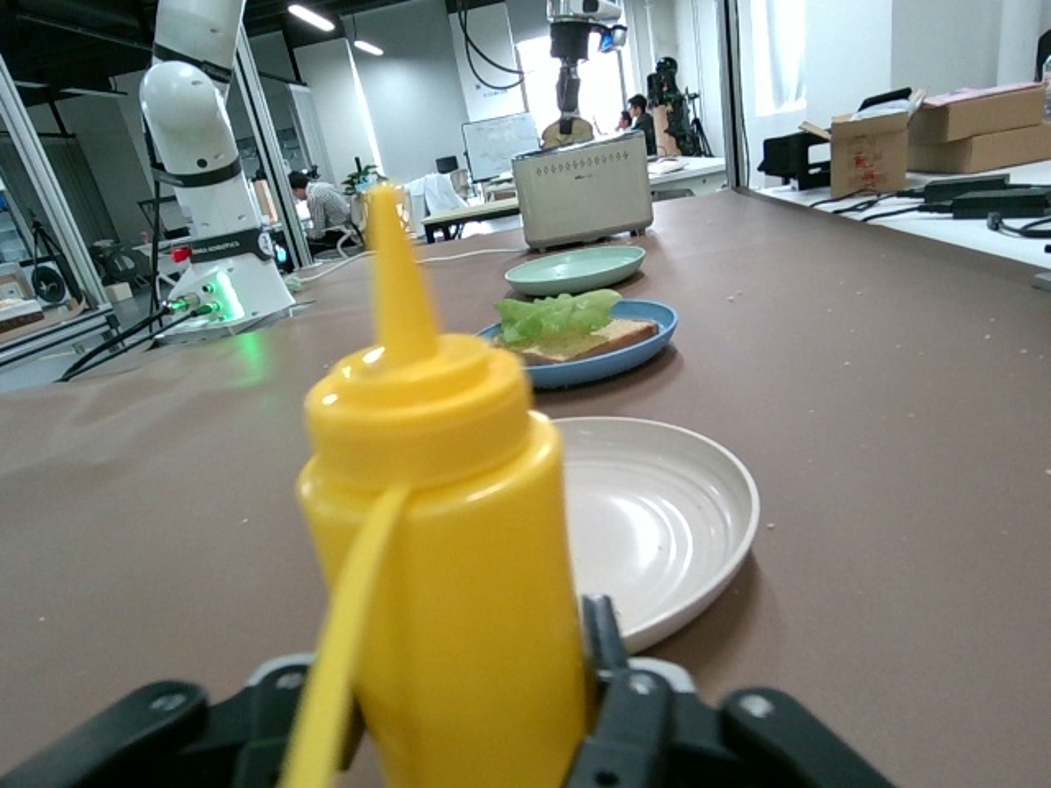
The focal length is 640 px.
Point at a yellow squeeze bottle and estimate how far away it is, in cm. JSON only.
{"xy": [465, 682], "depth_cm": 10.1}
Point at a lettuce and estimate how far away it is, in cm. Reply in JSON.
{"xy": [564, 316], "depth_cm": 54.4}
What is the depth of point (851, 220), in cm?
95.8
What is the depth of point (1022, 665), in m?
0.206
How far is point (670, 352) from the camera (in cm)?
55.4
